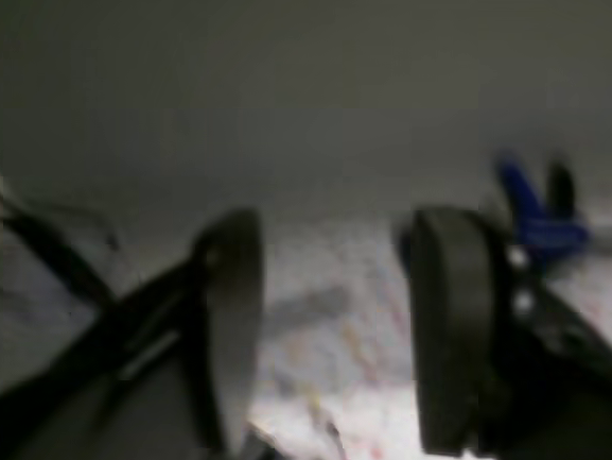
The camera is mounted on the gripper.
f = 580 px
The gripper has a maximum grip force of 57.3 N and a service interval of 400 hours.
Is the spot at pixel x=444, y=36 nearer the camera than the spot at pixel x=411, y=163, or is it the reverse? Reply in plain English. It looks like the spot at pixel x=444, y=36 is nearer.
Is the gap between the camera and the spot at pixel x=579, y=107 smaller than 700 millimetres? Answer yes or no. yes
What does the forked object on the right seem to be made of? Probably plastic
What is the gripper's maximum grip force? The gripper's maximum grip force is 57.3 N.
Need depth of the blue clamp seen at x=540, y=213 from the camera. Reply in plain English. Its depth is about 481 millimetres.
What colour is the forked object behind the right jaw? Blue, with a dark part
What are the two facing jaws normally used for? Gripping objects
